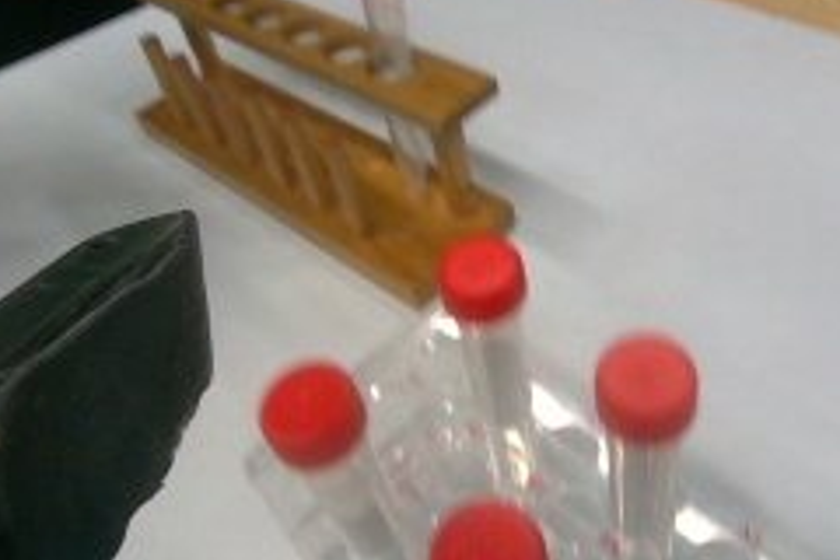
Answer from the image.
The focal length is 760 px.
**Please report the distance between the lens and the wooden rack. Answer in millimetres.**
347 mm.

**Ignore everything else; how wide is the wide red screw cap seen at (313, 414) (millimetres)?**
20 mm.

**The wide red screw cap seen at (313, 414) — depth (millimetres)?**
154 mm.

